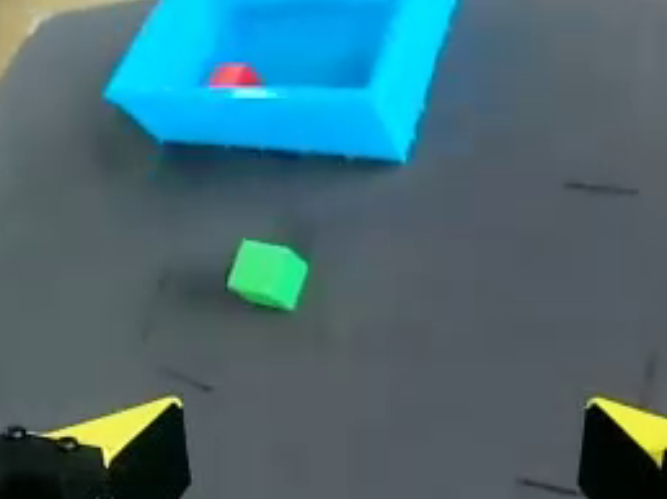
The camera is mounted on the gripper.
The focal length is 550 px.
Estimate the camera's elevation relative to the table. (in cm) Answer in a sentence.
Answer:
The lens's height over the table is 27.6 cm.
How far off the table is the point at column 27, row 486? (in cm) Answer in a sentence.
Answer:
Relative to the table, the height of the point at column 27, row 486 is 22.7 cm.
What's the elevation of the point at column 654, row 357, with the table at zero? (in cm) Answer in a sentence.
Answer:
The point at column 654, row 357 is 0.0 cm above the table.
